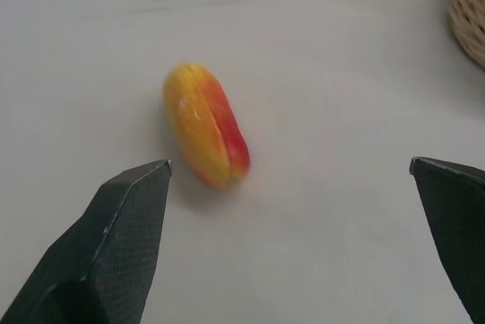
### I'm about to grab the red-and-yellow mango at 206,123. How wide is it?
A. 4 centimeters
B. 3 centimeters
A

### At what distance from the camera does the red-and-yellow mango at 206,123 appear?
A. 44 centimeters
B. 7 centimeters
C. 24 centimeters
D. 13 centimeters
C

